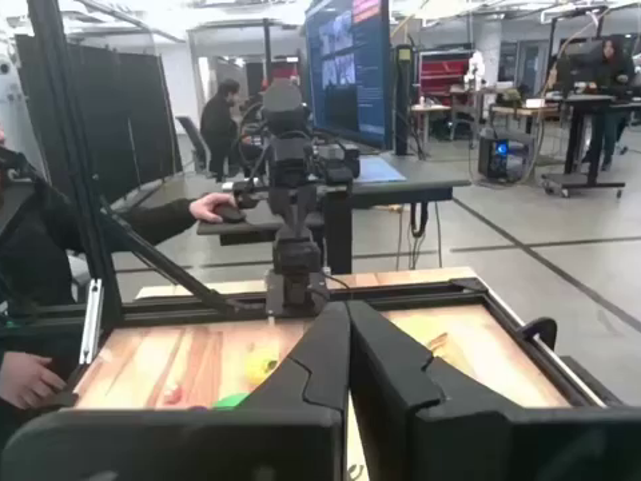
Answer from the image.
Find which of pixel <540, 376> and pixel <545, 62> lies farther from the camera. Answer in a sentence. Depth comparison of pixel <540, 376> and pixel <545, 62>: the farther is pixel <545, 62>.
Find out if pixel <251, 372> is farther than 0.5 metres from the camera yes
Give me the direct distance from pixel <545, 62> to pixel <175, 26>. Answer in a sentence. The distance separating pixel <545, 62> and pixel <175, 26> is roughly 4.312 metres.
